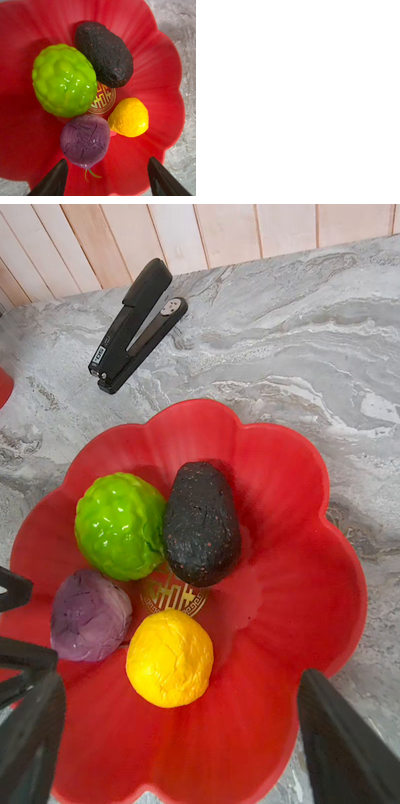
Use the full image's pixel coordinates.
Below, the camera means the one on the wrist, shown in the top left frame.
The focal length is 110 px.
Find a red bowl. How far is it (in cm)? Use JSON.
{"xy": [4, 68], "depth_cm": 10.9}
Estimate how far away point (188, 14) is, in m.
0.260
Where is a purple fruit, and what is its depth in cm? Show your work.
Pixel: (85, 140)
Edge pixels: (61, 134), (108, 146)
Size in the image = sqrt((108 - 61)**2 + (146 - 134)**2) = 49 px
True size ~ 5.3 cm
Depth = focal length * true size / size in the image = 110 * 5.3 / 49 = 11.9 cm
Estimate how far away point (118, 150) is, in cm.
16.1
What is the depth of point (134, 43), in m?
0.182
